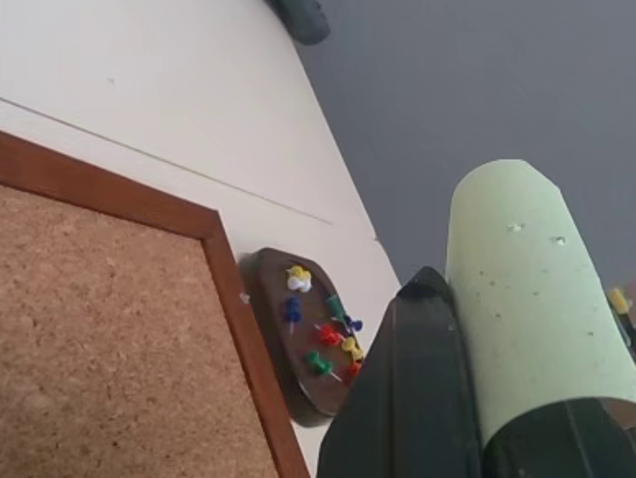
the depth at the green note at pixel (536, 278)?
I'd estimate 8.0 centimetres.
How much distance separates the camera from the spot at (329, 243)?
It's about 44.8 centimetres away.
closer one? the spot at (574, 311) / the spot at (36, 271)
The spot at (574, 311) sits closer.
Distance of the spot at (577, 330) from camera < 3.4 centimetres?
no
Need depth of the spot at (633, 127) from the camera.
I'd estimate 61.0 centimetres.
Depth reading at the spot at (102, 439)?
The camera is 17.3 centimetres from the spot at (102, 439).
